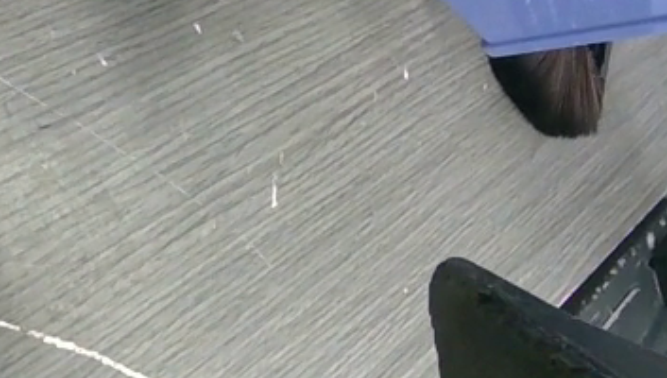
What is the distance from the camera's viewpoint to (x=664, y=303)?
44.8cm

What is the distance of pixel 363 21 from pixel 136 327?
5.28 inches

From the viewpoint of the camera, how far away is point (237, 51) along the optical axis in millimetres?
246

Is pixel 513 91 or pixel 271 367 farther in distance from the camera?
pixel 513 91

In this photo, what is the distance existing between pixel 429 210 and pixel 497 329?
7.62 inches

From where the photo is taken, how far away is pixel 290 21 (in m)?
0.263

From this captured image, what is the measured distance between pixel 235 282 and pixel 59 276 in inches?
2.33

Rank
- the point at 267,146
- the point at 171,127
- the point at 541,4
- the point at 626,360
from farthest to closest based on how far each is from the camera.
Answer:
the point at 267,146, the point at 171,127, the point at 541,4, the point at 626,360

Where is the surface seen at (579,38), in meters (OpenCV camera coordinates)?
(0.049, -0.031, 0.178)

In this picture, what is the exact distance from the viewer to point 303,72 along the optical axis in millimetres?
266

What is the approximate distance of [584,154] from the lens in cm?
39.7

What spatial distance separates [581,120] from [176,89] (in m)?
0.206

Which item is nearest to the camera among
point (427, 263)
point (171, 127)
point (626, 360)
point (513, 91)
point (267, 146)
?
point (626, 360)

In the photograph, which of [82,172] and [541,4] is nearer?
[541,4]

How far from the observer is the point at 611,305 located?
412 mm

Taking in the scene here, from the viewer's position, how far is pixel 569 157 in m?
0.387

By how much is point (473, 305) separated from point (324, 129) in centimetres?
14.9

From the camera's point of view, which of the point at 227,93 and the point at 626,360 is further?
the point at 227,93

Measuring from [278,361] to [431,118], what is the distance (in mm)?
112

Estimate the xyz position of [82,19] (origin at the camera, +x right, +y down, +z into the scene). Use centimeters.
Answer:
(-6.6, -4.5, 20.7)

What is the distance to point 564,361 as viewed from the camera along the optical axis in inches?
3.98

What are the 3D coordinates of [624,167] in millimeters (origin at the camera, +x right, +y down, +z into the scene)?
(138, -11, 424)

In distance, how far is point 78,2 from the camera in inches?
8.13
